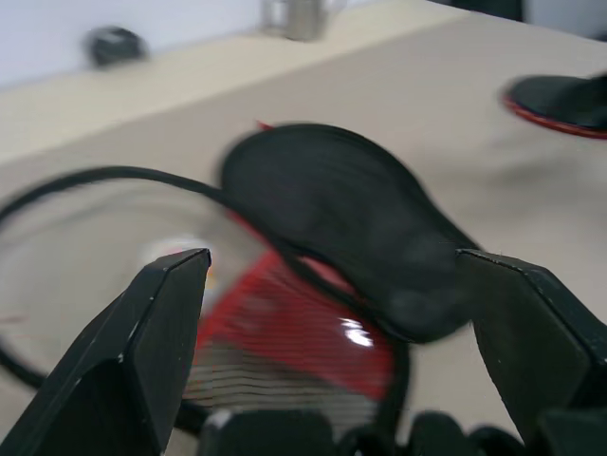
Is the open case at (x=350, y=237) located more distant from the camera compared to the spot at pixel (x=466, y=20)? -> no
